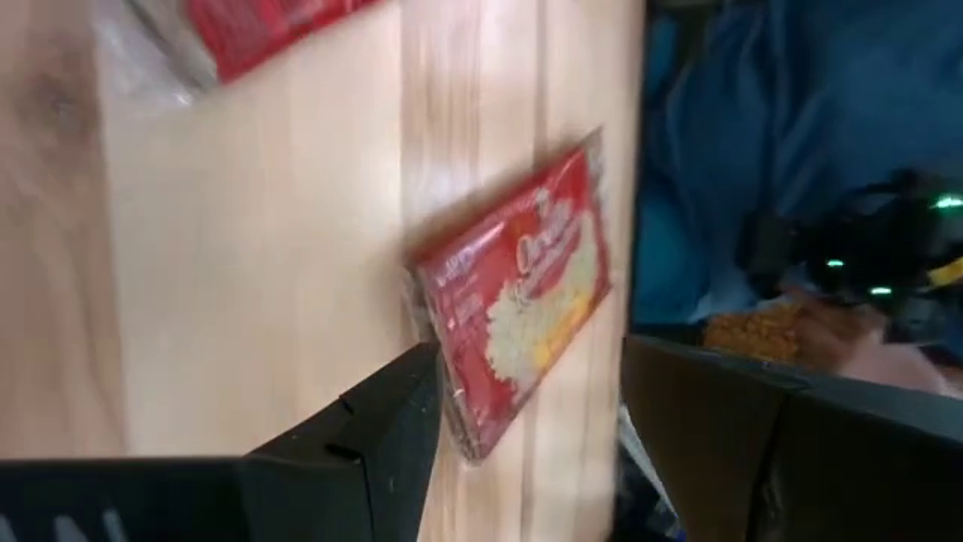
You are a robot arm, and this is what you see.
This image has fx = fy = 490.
Query: Please estimate how far the popcorn bag located at column 513, row 285 lies ahead of the gripper tips along its pointing axis. (Unit: inches)
Result: ~4.0 inches
Query: Determine whether the gripper is lined up with the popcorn bag located at column 513, row 285 to a tolerance of 1.3 inches. Yes or no?
Result: yes
